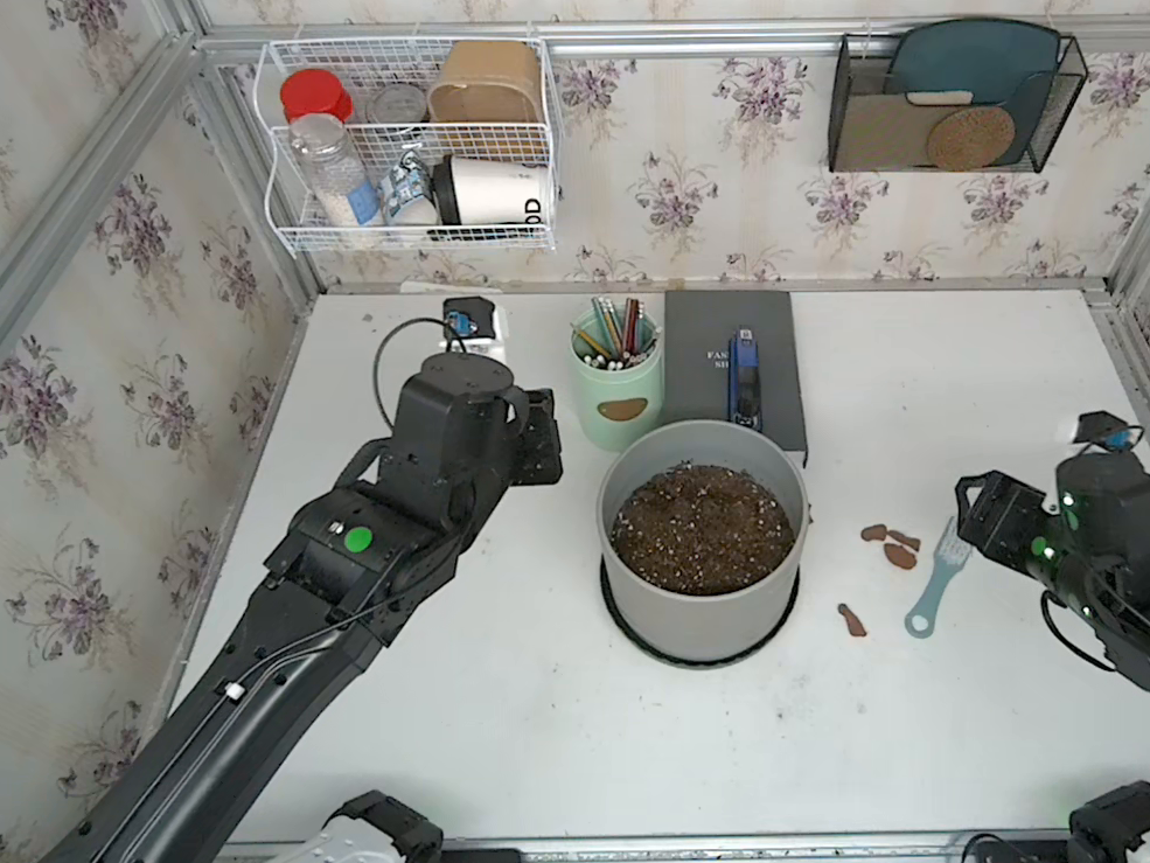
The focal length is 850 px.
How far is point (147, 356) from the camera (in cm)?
91.6
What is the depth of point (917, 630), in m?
0.904
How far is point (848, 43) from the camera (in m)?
0.944
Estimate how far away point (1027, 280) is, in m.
1.276
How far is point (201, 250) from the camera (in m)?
1.012
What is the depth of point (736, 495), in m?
0.900
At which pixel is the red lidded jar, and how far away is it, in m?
(309, 91), 0.932 m
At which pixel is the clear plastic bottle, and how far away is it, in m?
(330, 180), 0.922 m
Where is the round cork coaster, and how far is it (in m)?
(963, 140), 0.992 m
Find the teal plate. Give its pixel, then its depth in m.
(1004, 63), 0.950 m
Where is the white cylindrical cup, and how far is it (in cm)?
(466, 193), 94.2 cm
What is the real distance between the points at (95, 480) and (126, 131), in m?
0.338
